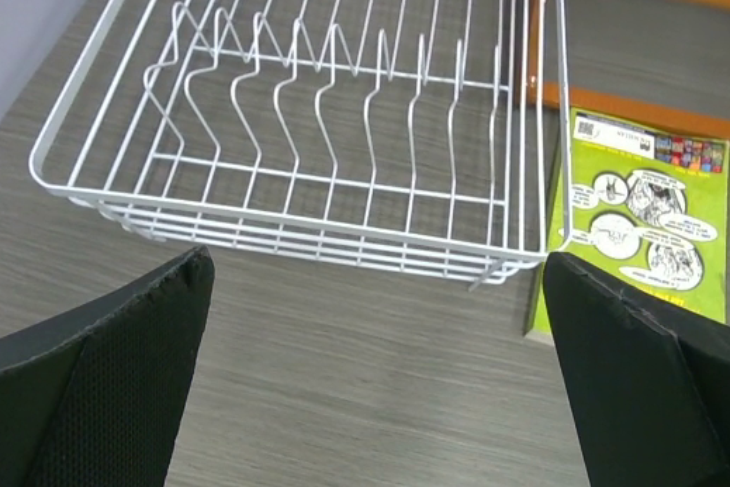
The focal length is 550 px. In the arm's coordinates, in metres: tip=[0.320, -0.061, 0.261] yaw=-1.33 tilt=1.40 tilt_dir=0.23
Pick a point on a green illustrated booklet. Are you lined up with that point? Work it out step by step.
Green illustrated booklet: pixel (650, 187)
Going straight down, the gripper lands at: (361, 413)
Error right in the picture ≈ 0.219 m
Error up in the picture ≈ 0.158 m
Picture right, in the arm's axes = (cos(yaw), sin(yaw)) = (cos(-1.33), sin(-1.33)) = (0.238, -0.971)
Picture up, in the arm's axes = (-sin(yaw), cos(yaw)) = (0.971, 0.238)
Move = error right × picture right + error up × picture up = 0.219 × (0.238, -0.971) + 0.158 × (0.971, 0.238) = (0.206, -0.175) m
Goal = tip + move = (0.320, -0.061) + (0.206, -0.175) = (0.526, -0.236) m
Distance to move = √(0.206² + (-0.175)²) = 0.270 m
Lined up (within 0.02 m)? 0.270 ≥ 0.02, so no
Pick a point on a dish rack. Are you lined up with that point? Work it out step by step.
Dish rack: pixel (290, 85)
Going straight down, the gripper lands at: (361, 413)
Error right in the picture ≈ -0.067 m
Error up in the picture ≈ 0.265 m
Picture right, in the arm's axes = (cos(yaw), sin(yaw)) = (cos(-1.33), sin(-1.33)) = (0.238, -0.971)
Picture up, in the arm's axes = (-sin(yaw), cos(yaw)) = (0.971, 0.238)
Move = error right × picture right + error up × picture up = -0.067 × (0.238, -0.971) + 0.265 × (0.971, 0.238) = (0.241, 0.128) m
Goal = tip + move = (0.320, -0.061) + (0.241, 0.128) = (0.561, 0.067) m
Distance to move = √(0.241² + 0.128²) = 0.273 m
Lined up (within 0.02 m)? 0.273 ≥ 0.02, so no
